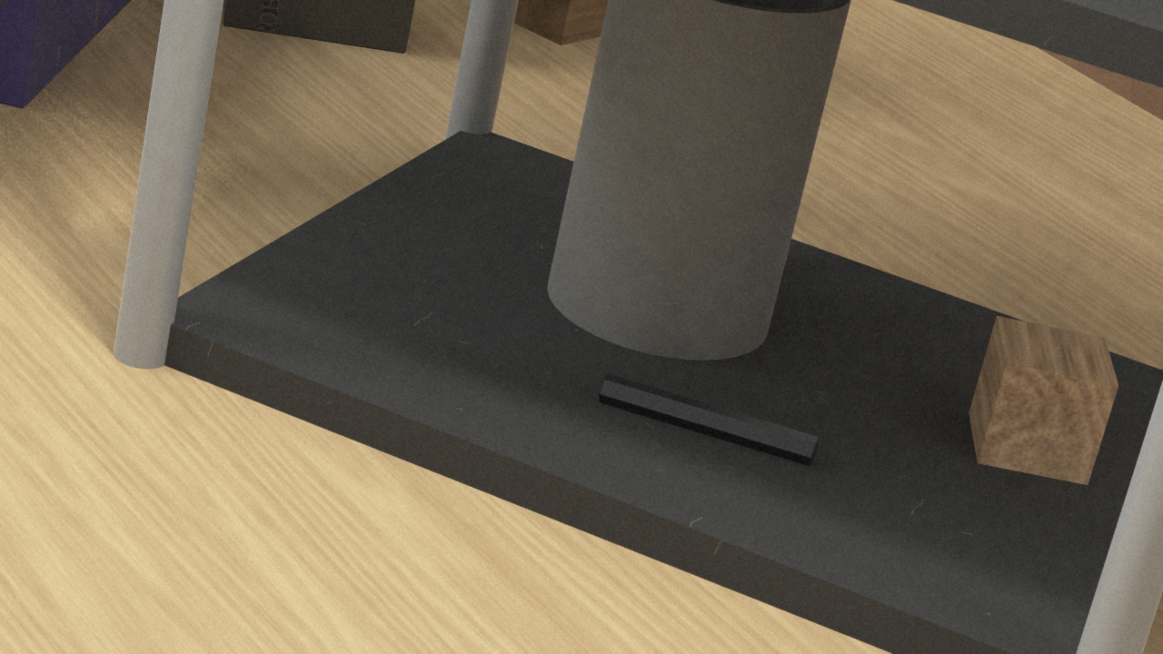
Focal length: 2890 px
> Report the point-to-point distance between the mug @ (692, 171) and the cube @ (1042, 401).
12.2cm
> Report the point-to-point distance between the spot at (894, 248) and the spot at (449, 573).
31.8cm
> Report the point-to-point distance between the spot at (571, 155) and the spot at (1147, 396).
23.8cm
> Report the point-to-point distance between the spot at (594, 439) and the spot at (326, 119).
25.6cm
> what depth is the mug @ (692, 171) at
85.1cm
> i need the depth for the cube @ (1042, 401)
84.3cm
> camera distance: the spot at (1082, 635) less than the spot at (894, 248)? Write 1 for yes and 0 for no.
1
